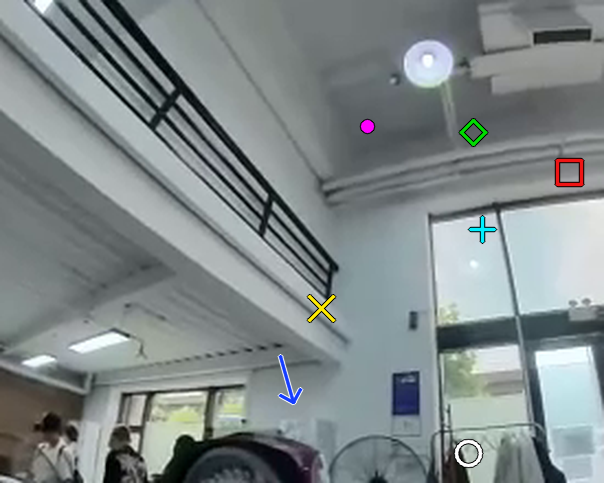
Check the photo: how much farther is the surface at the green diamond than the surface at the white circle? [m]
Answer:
About 2.04 metres
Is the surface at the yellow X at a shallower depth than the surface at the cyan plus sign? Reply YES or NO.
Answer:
YES
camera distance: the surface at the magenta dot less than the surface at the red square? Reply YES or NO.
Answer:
NO
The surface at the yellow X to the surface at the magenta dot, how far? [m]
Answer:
About 3.03 metres
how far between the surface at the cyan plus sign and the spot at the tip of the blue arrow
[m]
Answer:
About 3.20 metres
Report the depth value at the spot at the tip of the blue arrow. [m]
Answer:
About 3.54 metres
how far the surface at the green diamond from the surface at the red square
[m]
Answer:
About 1.42 metres
